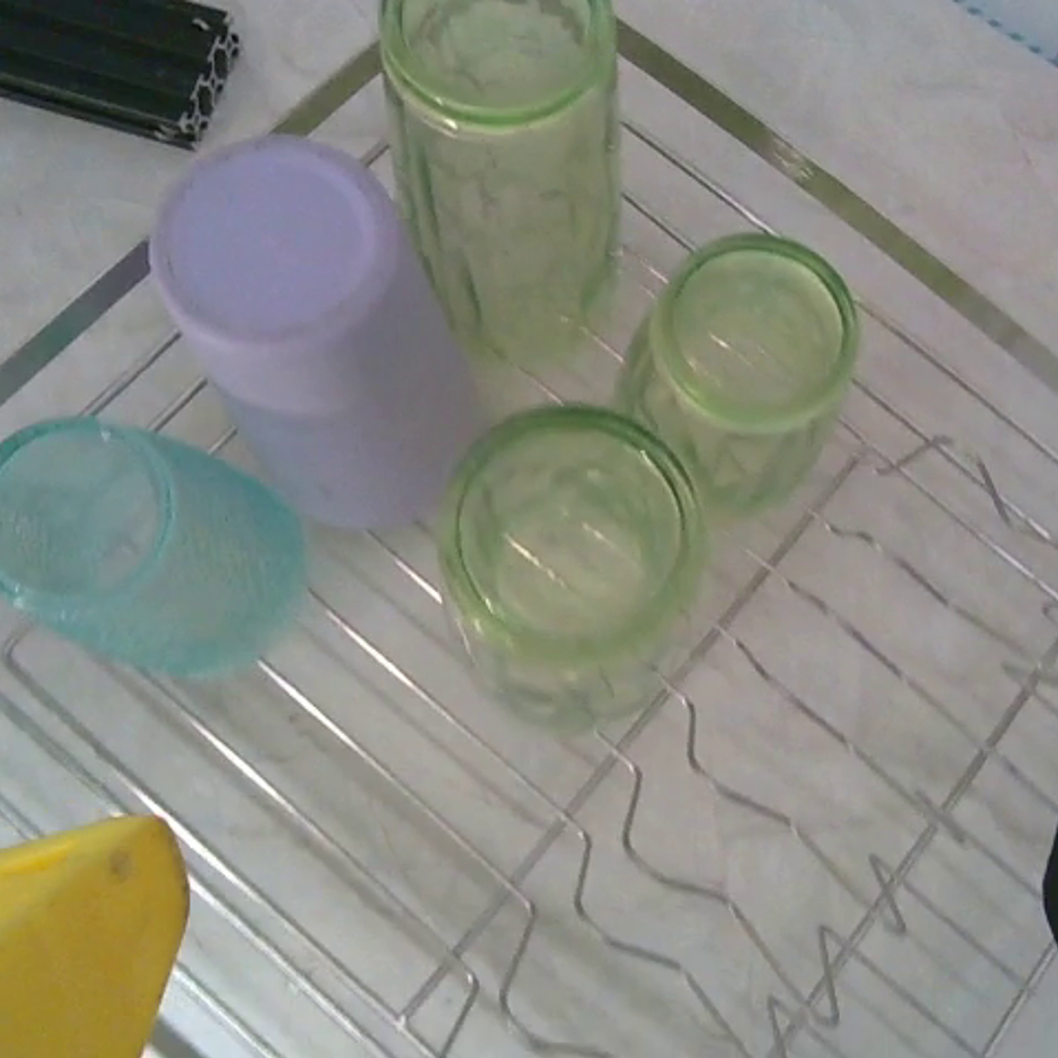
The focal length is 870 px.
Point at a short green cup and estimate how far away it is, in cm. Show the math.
Pixel: (573, 542)
Edge pixels: (446, 505), (678, 615)
Apparent size = sqrt((678 - 446)^2 + (615 - 505)^2) = 257 px
True size: about 5.7 cm
Distance from the camera = focal length * true size / apparent size = 870 * 5.7 / 257 = 19.3 cm
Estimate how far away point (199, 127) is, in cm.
38.0
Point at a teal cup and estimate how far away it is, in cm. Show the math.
Pixel: (131, 551)
Edge pixels: (92, 649), (176, 437)
Apparent size = sqrt((176 - 92)^2 + (649 - 437)^2) = 228 px
True size: about 6.3 cm
Distance from the camera = focal length * true size / apparent size = 870 * 6.3 / 228 = 24.0 cm
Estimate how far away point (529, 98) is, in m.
0.216
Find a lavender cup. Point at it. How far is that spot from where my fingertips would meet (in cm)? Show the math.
Where the fingertips would meet: pixel (617, 860), depth: about 9.3 cm
Lavender cup: pixel (308, 310), depth: about 20.8 cm
Forward = object depth - fingertip depth = 20.8 - 9.3 = 11.5 cm
Right of the fingertips: about -7.2 cm
Down from the fingertips: about -8.9 cm
Distance = sqrt(forward^2 + right^2 + down^2) = sqrt(11.5^2 + (-7.2)^2 + (-8.9)^2) = 16.2 cm
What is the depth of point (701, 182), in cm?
40.0
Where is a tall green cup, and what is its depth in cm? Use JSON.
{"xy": [500, 155], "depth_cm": 22.2}
